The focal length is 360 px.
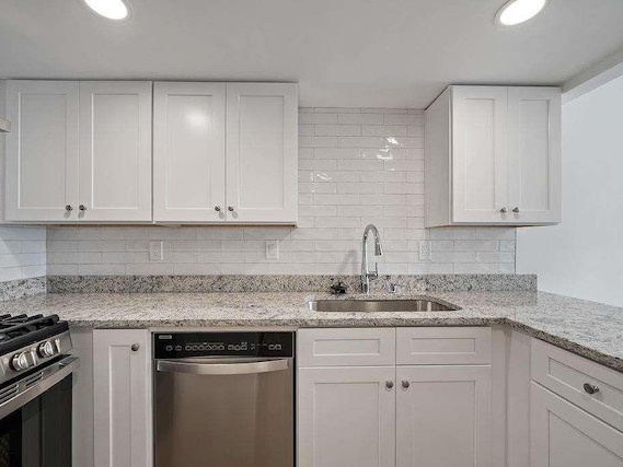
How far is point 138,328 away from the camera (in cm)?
158

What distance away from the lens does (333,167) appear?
7.89 ft

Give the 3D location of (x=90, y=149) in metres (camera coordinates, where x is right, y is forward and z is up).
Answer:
(-1.23, 1.94, 0.47)

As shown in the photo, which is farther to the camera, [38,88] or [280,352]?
[38,88]

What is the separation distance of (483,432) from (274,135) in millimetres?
1814

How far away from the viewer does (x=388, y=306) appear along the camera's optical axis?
2.25 meters

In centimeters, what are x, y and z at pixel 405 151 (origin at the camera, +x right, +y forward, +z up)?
(64, 245, 56)

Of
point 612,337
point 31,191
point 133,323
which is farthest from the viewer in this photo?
point 31,191

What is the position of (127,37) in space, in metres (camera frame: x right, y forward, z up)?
(-0.82, 1.57, 0.87)

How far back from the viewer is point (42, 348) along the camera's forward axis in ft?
4.33

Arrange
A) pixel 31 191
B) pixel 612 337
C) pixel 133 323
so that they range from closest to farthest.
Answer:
pixel 612 337, pixel 133 323, pixel 31 191

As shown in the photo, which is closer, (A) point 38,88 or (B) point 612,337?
(B) point 612,337

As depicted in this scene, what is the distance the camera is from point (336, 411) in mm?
1647

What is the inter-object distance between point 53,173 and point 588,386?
2.60 metres

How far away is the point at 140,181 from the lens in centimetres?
196

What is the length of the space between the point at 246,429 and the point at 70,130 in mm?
1822

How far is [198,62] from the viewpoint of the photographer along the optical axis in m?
1.80

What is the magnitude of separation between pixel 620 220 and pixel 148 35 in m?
3.01

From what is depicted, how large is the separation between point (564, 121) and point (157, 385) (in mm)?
2988

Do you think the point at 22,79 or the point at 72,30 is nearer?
the point at 72,30

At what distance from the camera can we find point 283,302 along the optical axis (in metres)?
1.98

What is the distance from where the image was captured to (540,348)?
1.48 metres

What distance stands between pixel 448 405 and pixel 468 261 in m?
1.07
